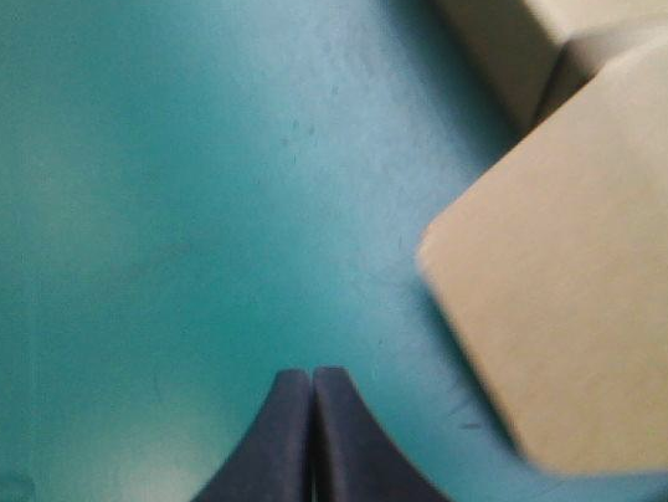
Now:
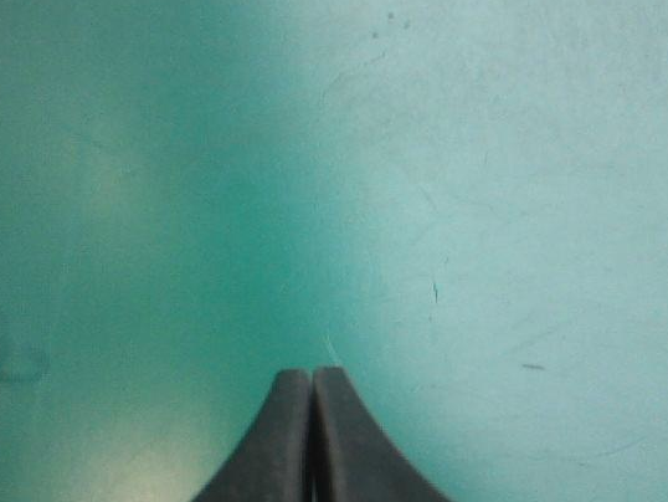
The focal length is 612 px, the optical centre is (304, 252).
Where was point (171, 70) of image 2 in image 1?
[104, 194]
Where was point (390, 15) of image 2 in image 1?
[296, 117]
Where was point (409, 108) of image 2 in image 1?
[325, 204]
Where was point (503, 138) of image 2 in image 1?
[412, 223]
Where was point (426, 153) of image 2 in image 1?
[346, 245]
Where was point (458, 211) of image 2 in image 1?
[382, 296]
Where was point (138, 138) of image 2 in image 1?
[83, 264]
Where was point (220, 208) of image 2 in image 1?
[169, 321]
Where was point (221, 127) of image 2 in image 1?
[159, 243]
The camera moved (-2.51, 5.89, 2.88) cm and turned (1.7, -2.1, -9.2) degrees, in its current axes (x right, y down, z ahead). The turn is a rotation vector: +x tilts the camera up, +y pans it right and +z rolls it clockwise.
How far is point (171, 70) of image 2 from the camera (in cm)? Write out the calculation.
In image 1: (104, 194)
Lens distortion: small
Without the rotation = (104, 194) rotated by (-1.7, 2.1, 9.2) degrees = (139, 184)
Shift in y = 184 - 70 = 114 px
Pixels from centre = 184 - 252 = -68 px
Depth = (focal length · move down - pixels from centre · move ahead) / shift = (612 · 5.89 - (-68) · 2.88) / 114 = (3604.68 - (-195.84)) / 114 = 3800.52 / 114 = 33.3 cm
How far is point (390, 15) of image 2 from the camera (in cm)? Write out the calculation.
In image 1: (296, 117)
Lens distortion: small
Without the rotation = (296, 117) rotated by (-1.7, 2.1, 9.2) degrees = (338, 138)
Shift in y = 138 - 15 = 123 px
Pixels from centre = 138 - 252 = -114 px
Depth = (focal length · move down - pixels from centre · move ahead) / shift = (612 · 5.89 - (-114) · 2.88) / 123 = (3604.68 - (-328.32)) / 123 = 3933 / 123 = 32.0 cm
